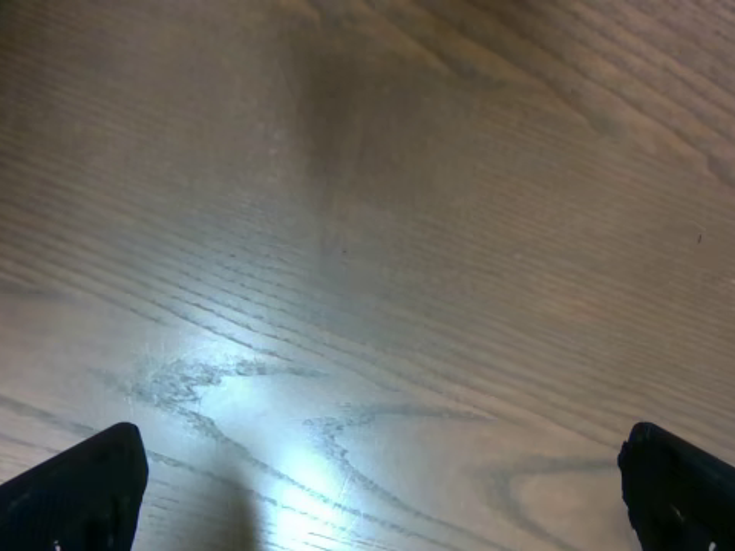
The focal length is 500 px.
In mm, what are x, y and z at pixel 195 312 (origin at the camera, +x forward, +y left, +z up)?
(276, 95, -21)

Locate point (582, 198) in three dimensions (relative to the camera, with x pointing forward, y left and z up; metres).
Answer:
(0.288, -0.126, 0.045)

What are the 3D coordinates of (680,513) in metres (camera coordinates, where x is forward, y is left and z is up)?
(0.077, -0.050, -0.038)

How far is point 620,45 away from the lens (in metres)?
0.28

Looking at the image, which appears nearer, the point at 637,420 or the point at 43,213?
the point at 43,213

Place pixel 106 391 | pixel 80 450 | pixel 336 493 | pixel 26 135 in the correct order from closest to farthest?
1. pixel 80 450
2. pixel 26 135
3. pixel 106 391
4. pixel 336 493

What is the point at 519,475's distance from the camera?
0.31m

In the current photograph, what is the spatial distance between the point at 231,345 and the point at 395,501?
0.456 feet

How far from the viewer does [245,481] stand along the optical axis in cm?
29.3

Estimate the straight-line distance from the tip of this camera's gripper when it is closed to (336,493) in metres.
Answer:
0.23

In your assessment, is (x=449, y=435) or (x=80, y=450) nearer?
(x=80, y=450)

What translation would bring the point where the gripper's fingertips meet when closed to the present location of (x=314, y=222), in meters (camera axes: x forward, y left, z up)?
(0.180, 0.030, 0.063)

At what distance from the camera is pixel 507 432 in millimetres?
305

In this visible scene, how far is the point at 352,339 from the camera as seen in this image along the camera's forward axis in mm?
287

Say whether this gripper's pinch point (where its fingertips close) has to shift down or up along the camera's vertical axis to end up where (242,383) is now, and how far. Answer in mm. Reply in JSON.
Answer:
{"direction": "down", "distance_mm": 27}

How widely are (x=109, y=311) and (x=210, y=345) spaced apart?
56mm

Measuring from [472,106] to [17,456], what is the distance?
12.56 inches

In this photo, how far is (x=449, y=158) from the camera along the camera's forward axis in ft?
0.91

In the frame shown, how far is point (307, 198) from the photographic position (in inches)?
10.72

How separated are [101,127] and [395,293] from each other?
17.8 centimetres

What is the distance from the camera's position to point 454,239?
0.933ft

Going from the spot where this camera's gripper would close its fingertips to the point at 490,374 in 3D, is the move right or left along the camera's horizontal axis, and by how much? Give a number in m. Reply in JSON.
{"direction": "right", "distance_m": 0.073}

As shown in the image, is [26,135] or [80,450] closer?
[80,450]

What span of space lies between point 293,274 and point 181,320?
0.07m

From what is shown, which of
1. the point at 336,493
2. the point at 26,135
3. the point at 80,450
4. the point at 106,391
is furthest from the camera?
the point at 336,493

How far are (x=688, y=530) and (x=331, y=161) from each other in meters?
0.23

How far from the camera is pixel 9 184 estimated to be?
25.7 cm
